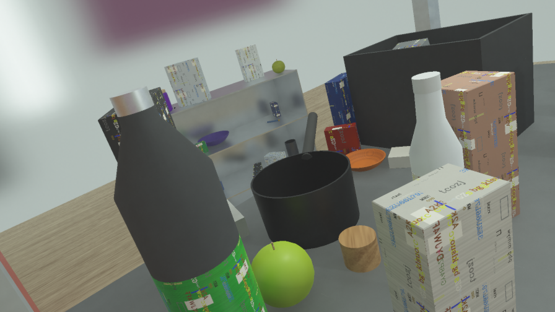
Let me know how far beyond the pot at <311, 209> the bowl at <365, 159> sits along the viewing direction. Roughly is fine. The distance from the camera to the bowl at <365, 159> exceeds that to the pot at <311, 209> by 0.26 m.
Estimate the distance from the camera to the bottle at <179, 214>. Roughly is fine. The bottle at <179, 214> lies at roughly 0.28 m from the camera.
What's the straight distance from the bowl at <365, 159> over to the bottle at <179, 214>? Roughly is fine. The segment joining the bowl at <365, 159> and the bottle at <179, 214> has a length of 0.58 m.
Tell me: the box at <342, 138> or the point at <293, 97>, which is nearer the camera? In the comparison between the box at <342, 138> and the point at <293, 97>, the closer to the camera is the box at <342, 138>.
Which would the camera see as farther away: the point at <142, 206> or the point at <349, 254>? Between the point at <142, 206> and the point at <349, 254>, the more distant from the lens is the point at <349, 254>.
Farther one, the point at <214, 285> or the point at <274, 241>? Looking at the point at <214, 285> and the point at <274, 241>, the one further back is the point at <274, 241>.
